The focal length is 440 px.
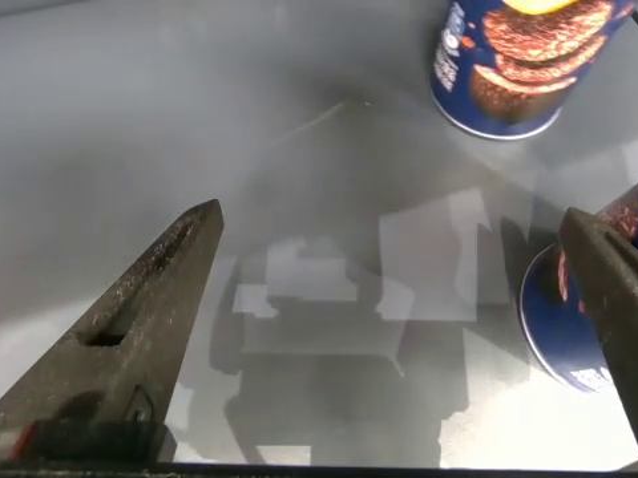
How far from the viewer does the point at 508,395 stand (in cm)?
15.5

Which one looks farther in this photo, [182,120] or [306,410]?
[182,120]

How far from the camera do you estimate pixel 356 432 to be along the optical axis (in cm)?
15.2

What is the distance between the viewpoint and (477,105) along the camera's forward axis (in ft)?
0.612

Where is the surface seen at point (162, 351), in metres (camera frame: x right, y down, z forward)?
(-0.032, 0.023, 0.093)

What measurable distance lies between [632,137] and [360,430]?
7.37 inches

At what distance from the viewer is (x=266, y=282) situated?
174mm

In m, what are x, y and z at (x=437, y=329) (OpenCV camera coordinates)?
(0.046, 0.035, 0.165)

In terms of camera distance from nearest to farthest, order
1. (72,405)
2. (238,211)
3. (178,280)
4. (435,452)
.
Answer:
1. (72,405)
2. (178,280)
3. (435,452)
4. (238,211)

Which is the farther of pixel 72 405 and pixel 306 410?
pixel 306 410

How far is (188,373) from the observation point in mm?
160

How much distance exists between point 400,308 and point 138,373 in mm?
108

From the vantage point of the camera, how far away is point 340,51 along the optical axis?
22.0 cm

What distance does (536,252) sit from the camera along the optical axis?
0.587ft

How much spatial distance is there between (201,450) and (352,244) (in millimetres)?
93

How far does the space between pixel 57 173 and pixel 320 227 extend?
11.5cm

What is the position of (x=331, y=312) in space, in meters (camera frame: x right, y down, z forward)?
(0.005, 0.029, 0.169)

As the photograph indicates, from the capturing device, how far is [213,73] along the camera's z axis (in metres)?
0.215

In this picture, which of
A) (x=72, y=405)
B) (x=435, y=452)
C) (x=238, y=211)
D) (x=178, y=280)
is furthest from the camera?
(x=238, y=211)

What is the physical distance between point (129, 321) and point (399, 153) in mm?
143

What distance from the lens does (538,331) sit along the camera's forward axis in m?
0.154

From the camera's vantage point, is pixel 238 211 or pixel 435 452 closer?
pixel 435 452

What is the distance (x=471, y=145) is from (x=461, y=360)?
0.099 m
